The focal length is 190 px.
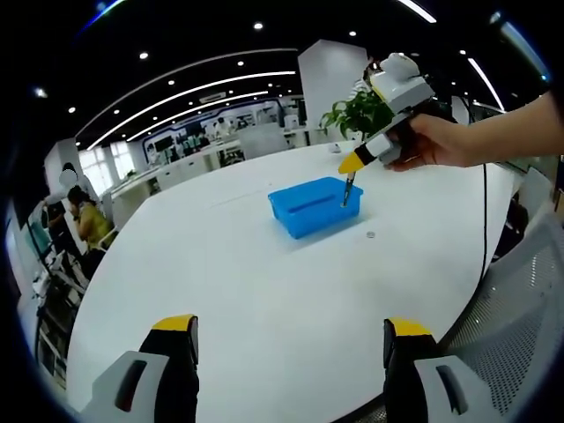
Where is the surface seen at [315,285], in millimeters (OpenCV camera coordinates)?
(33, 79, 245)

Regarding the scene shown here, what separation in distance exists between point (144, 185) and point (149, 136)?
7.655ft

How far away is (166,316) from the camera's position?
0.218 metres

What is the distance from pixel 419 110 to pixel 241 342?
1.161ft

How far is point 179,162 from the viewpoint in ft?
6.974

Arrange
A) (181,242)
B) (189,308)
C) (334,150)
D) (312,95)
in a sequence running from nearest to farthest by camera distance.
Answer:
1. (189,308)
2. (181,242)
3. (334,150)
4. (312,95)

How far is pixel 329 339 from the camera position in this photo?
0.578 ft

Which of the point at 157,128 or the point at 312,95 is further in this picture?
the point at 157,128

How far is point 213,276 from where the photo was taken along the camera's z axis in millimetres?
286

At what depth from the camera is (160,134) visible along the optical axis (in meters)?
3.786

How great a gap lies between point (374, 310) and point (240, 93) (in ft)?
18.528

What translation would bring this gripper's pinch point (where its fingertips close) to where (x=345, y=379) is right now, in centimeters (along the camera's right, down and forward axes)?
(4.9, 9.1, 1.8)

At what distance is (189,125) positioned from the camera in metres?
4.038

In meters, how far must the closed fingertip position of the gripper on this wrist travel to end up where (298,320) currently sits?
0.103

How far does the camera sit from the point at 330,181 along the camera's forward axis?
0.437m

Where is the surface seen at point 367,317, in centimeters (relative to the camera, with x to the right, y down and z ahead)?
(9.0, 10.6, 18.9)

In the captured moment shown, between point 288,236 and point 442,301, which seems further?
point 288,236

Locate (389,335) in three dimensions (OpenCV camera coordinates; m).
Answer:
(0.055, 0.060, 0.081)

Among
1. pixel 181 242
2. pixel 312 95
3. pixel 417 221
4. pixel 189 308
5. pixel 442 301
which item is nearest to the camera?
pixel 442 301

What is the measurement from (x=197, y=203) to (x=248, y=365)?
1.865 ft

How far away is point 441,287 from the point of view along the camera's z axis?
0.189 m

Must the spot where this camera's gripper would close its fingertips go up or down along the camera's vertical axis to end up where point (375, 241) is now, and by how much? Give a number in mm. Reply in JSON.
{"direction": "up", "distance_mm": 35}

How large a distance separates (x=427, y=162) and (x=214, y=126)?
215.63 inches

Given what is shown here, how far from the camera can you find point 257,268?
0.954ft

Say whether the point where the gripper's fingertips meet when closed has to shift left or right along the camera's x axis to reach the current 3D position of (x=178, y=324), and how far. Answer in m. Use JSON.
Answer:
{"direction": "left", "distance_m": 0.068}

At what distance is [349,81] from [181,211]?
291.4cm
